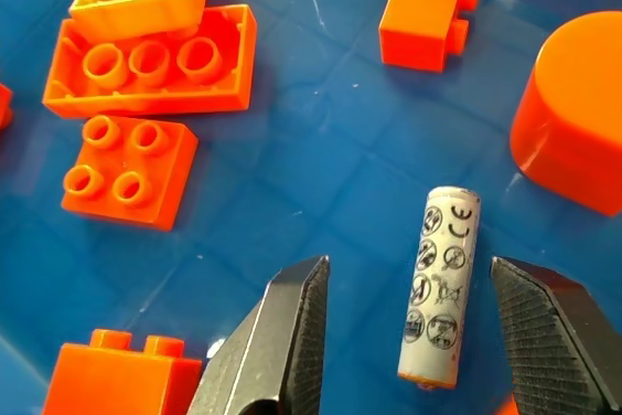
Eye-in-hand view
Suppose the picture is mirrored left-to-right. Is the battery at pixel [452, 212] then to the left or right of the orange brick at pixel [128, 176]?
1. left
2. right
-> 1
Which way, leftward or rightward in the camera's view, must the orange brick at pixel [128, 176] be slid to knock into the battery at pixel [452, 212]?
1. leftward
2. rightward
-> 2
